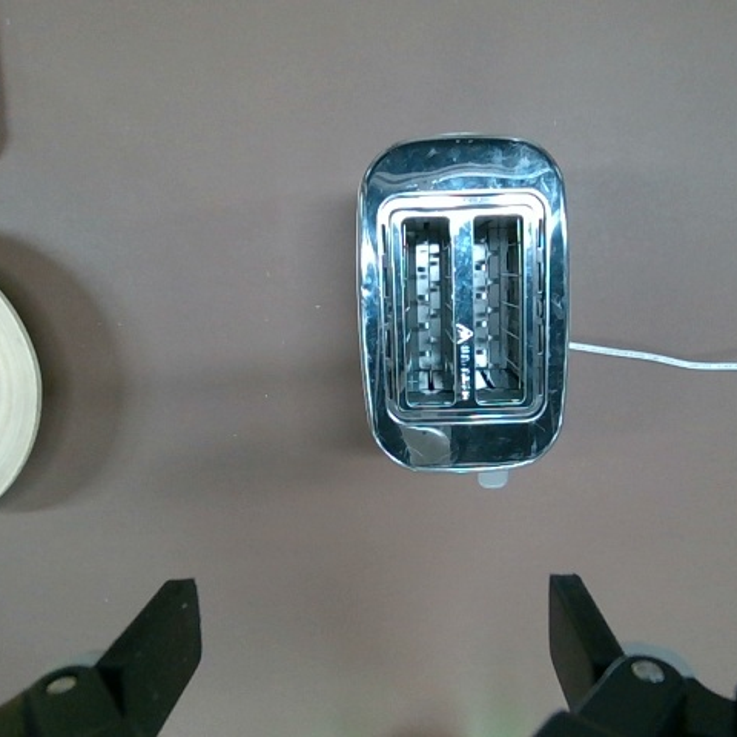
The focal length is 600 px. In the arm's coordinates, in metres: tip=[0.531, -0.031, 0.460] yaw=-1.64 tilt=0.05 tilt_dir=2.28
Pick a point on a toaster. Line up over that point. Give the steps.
Toaster: pixel (459, 323)
Where the gripper would land: (409, 391)
Gap right in the image ≈ 0.038 m
Gap up in the image ≈ 0.052 m
Image right, in the arm's axes = (cos(yaw), sin(yaw)) = (cos(-1.64), sin(-1.64)) = (-0.069, -0.998)
Image up, in the arm's axes = (-sin(yaw), cos(yaw)) = (0.998, -0.069)
Move = gap right × image right + gap up × image up = 0.038 × (-0.069, -0.998) + 0.052 × (0.998, -0.069) = (0.049, -0.042) m
Target = tip + move = (0.531, -0.031) + (0.049, -0.042) = (0.580, -0.073) m
Distance to move = √(0.049² + (-0.042)²) = 0.065 m
Lined up before the move (within 0.02 m)? 0.065 ≥ 0.02, so no
